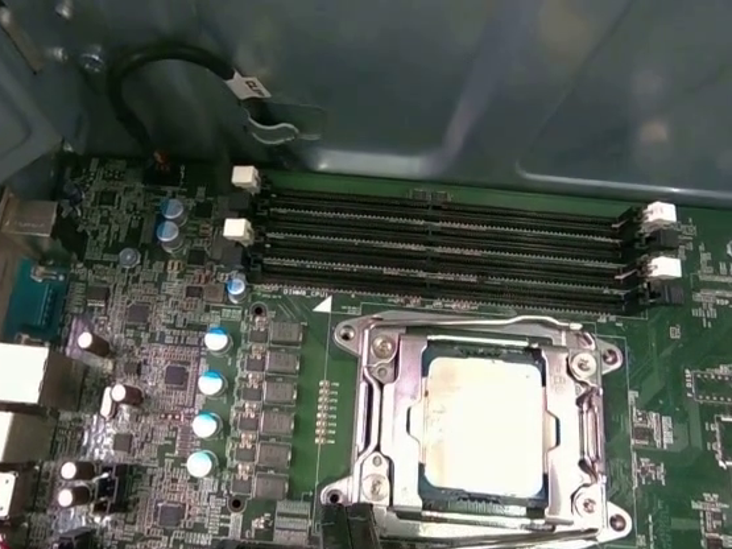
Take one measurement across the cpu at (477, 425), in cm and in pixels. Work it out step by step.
Physical span ≈ 4.4 cm
Endpoints: (477, 356), (477, 492)
Span in the image = 492 − 356 = 136 px
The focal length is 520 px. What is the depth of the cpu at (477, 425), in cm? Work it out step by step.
Depth = focal length × physical span / span in the image = 520 × 4.4 / 136 = 16.8 cm
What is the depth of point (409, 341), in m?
0.181
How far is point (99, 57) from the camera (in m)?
0.150
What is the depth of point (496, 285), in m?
0.191
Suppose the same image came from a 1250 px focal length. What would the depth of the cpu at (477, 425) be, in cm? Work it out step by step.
Depth = focal length × physical span / span in the image = 1250 × 4.4 / 136 = 40.4 cm
